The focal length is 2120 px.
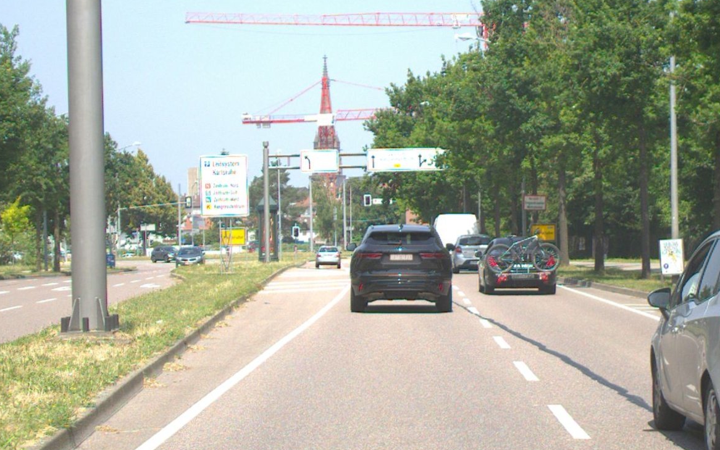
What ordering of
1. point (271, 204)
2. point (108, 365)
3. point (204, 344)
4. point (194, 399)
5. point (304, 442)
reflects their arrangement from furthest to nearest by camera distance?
point (271, 204), point (204, 344), point (108, 365), point (194, 399), point (304, 442)

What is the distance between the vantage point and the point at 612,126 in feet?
210

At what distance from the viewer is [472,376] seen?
2191 centimetres

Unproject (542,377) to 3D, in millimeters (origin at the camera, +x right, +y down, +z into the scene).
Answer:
(1892, 1568, 21907)

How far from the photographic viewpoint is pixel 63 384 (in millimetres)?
17490

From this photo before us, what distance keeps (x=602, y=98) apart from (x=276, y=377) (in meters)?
39.8

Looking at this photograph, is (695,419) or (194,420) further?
(194,420)

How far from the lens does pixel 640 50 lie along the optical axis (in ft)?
182

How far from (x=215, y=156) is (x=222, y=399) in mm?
51525

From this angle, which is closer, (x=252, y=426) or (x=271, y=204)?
(x=252, y=426)

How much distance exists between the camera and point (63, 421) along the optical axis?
47.8 feet

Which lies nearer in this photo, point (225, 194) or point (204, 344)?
point (204, 344)

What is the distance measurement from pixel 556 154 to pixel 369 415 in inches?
2464

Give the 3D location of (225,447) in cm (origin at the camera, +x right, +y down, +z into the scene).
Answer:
(-94, 155, 1482)

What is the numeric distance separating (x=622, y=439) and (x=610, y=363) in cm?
879

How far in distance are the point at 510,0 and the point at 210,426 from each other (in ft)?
204

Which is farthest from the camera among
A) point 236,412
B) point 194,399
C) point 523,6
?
point 523,6

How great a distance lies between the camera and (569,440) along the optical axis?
1562cm

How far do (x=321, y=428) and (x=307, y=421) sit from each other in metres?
0.33

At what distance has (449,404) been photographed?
60.9 ft

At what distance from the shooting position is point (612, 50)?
5585 cm

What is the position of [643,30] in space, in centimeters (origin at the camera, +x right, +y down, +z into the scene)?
(745, -508, 5576)

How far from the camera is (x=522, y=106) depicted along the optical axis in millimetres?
77092
